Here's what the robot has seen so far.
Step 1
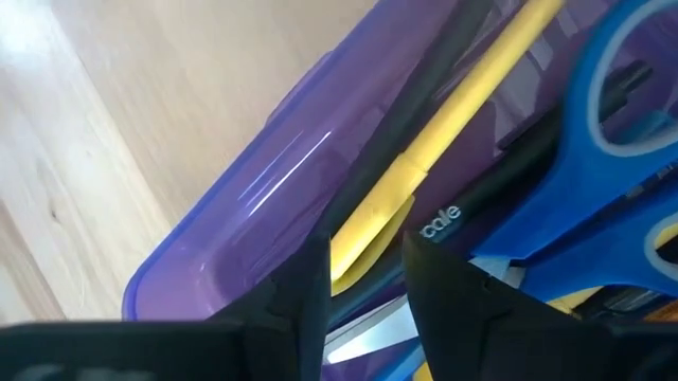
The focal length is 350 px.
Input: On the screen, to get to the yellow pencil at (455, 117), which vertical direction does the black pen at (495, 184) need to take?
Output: up
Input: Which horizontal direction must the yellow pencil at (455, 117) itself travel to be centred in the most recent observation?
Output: left
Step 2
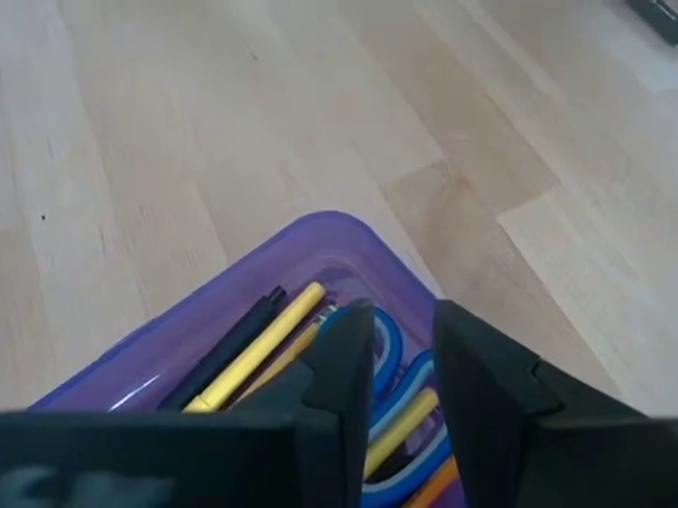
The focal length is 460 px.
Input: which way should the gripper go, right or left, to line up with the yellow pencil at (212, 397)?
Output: left
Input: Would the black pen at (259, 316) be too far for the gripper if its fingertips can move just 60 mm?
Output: yes
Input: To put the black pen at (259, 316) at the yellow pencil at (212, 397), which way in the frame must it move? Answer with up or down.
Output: down
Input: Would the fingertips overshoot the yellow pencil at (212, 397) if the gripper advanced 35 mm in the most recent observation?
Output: no
